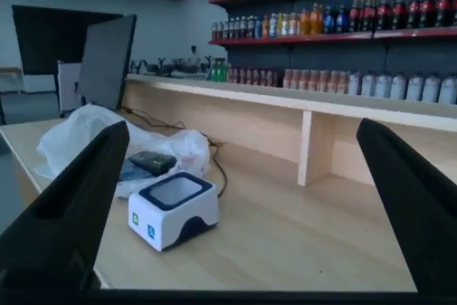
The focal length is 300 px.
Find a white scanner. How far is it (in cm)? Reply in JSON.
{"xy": [172, 210], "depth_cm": 40.9}
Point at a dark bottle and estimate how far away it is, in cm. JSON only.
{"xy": [150, 163], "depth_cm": 65.7}
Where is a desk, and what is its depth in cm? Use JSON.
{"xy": [297, 242], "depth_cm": 43.5}
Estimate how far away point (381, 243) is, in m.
0.425
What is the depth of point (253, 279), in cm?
36.5
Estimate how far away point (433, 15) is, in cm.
146.7
